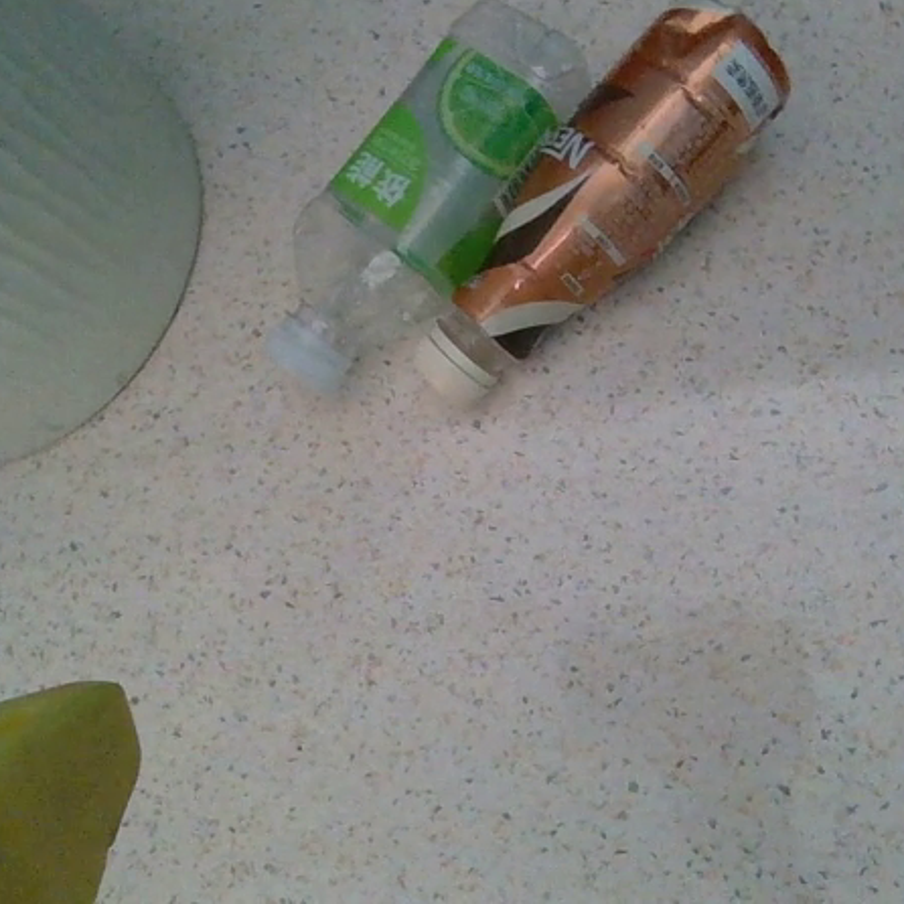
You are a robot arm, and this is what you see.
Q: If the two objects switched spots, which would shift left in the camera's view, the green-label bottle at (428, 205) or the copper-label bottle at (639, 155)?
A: the copper-label bottle
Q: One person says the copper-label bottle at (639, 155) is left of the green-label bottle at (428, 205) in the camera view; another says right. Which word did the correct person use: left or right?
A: right
